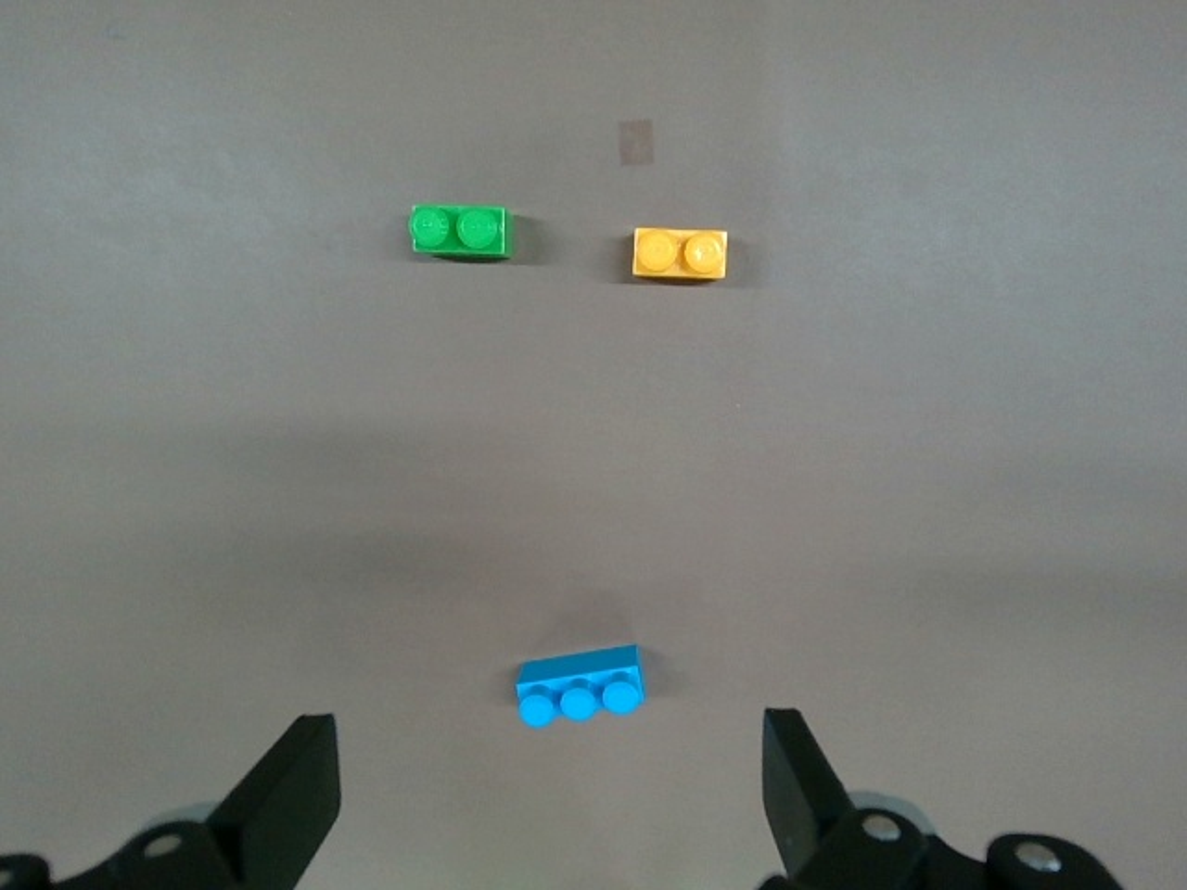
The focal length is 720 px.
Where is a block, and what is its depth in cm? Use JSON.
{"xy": [583, 685], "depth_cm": 54.2}
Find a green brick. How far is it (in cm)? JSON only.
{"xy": [447, 230], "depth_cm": 47.7}
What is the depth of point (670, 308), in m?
0.525
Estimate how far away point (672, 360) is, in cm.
53.2
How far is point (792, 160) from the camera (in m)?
0.503
